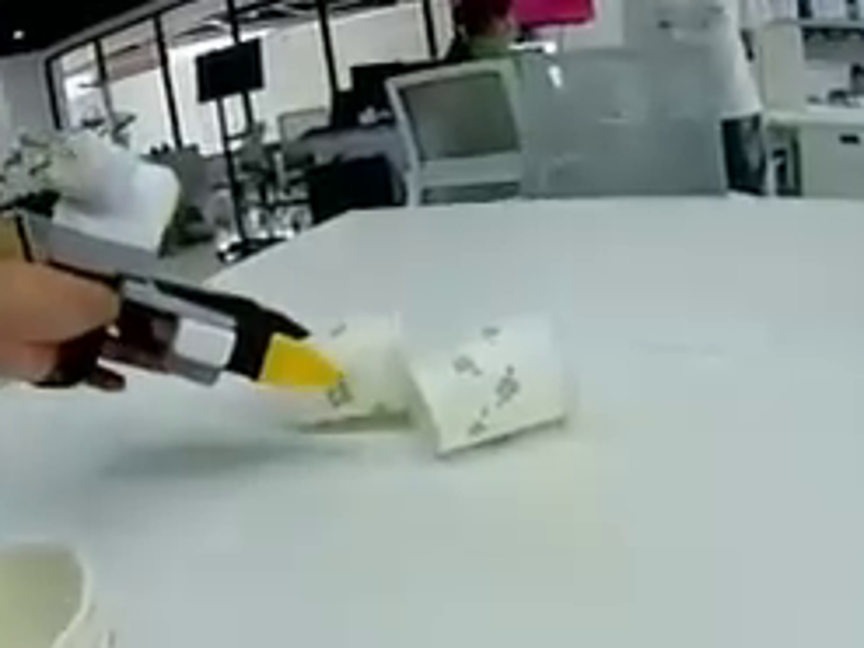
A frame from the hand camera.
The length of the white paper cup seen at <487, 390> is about 81 millimetres.
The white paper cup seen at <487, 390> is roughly 57 millimetres across.
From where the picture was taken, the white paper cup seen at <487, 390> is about 405 millimetres away.
